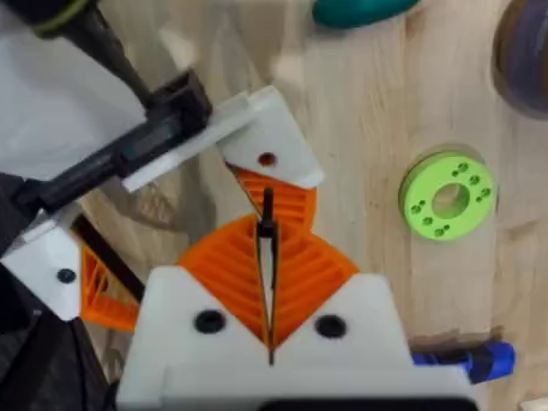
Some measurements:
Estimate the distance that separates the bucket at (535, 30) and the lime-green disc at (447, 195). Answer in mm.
The distance is about 165 mm.
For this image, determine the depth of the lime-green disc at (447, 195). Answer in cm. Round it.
The lime-green disc at (447, 195) sits about 44 cm away.
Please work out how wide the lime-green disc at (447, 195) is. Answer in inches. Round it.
Approximately 3 in.
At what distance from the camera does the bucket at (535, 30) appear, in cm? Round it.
Around 33 cm.
